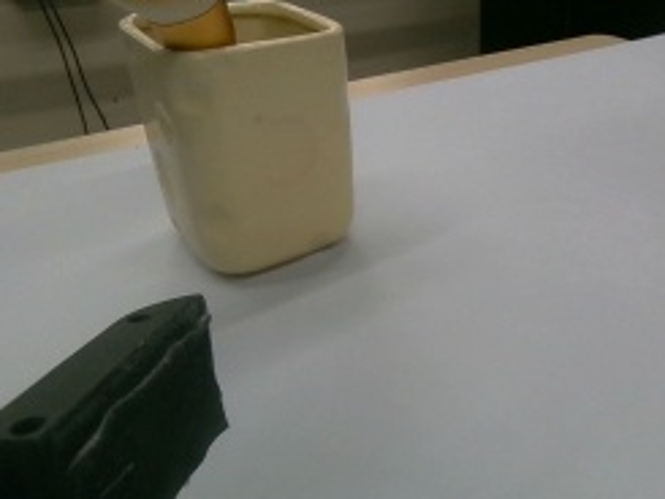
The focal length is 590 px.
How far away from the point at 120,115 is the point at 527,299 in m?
1.380

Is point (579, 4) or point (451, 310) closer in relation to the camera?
point (451, 310)

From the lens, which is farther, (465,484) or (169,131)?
(169,131)

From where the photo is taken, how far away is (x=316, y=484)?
0.645ft

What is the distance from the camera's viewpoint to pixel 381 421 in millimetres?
216

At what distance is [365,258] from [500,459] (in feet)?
0.445

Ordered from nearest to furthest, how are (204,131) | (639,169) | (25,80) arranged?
(204,131)
(639,169)
(25,80)

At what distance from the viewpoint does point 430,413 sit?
0.217 meters

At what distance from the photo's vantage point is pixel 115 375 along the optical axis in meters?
0.073

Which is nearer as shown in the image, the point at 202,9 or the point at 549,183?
the point at 202,9

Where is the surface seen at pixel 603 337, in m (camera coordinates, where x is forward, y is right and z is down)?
(0.241, 0.119, 0.038)

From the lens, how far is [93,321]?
281 mm

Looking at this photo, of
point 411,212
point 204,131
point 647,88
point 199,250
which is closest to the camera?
point 204,131

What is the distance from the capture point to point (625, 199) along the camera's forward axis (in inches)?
13.36

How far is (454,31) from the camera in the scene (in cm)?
191.3

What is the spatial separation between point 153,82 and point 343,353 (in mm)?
136

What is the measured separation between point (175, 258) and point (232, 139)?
89mm

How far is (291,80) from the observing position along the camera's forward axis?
0.842 ft

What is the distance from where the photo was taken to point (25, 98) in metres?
1.366

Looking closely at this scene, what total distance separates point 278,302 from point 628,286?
0.169 meters

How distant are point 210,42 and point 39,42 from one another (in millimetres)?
1266

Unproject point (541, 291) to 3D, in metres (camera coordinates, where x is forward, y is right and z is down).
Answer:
(0.273, 0.101, 0.020)

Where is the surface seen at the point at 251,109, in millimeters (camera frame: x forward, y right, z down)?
(254, -32, -57)
